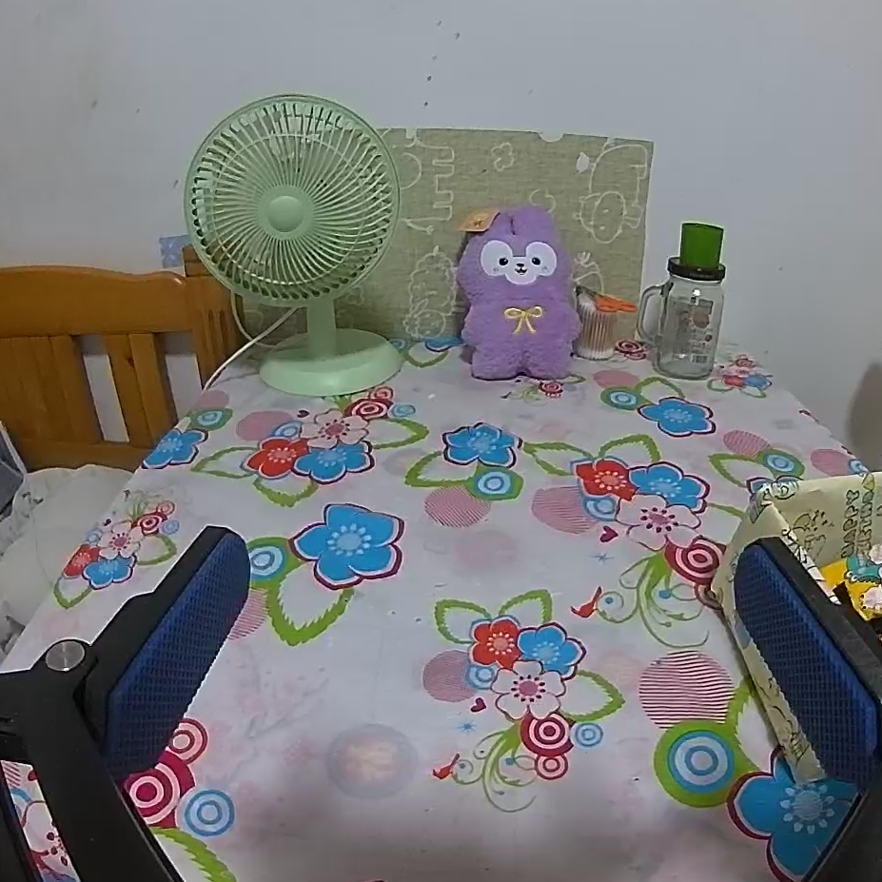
From the camera's view, a person staring at the green lid hears 'look at the purple plush toy'. Which way do they turn, right or left?
left

If the image were rotated 180 degrees, which side would the wooden headboard at 27,339 be on, left or right?
right

Which is nearer the left edge of the frame, the green desk fan or the green lid?
the green desk fan

Someone told to hand over the right one of the purple plush toy and the green desk fan, as seen in this photo, gives the purple plush toy. Was that wrong?
no

With x growing to the right, is centre_x minus the wooden headboard at 27,339's x greater than zero?
yes

